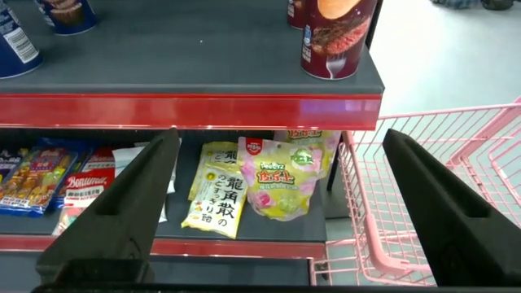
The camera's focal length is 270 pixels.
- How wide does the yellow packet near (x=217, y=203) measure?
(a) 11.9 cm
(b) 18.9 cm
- a
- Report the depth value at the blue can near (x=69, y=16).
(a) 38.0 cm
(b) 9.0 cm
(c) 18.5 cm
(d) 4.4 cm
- a
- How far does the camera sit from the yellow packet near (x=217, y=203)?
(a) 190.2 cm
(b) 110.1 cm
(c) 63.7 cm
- c
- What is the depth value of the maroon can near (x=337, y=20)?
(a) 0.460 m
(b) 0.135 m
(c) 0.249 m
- c
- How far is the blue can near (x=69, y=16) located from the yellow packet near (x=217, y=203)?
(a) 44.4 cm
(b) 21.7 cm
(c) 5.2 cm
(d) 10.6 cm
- a
